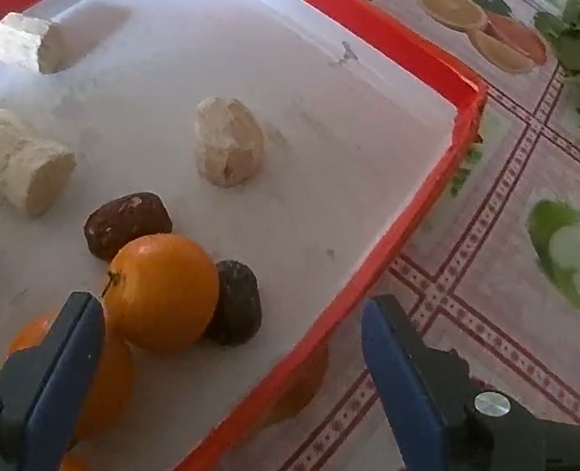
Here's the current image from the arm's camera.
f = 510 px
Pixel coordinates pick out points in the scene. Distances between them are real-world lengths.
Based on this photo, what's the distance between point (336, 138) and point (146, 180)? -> 8.0 centimeters.
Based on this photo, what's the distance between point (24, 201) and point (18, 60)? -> 7.8 centimeters.
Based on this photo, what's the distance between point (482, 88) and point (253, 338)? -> 13.7 centimeters.
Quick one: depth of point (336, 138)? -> 20.8 centimeters.
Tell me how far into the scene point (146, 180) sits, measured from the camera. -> 18.3 centimeters.
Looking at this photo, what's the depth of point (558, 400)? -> 17.1 centimeters.
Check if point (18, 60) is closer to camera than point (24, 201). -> No.
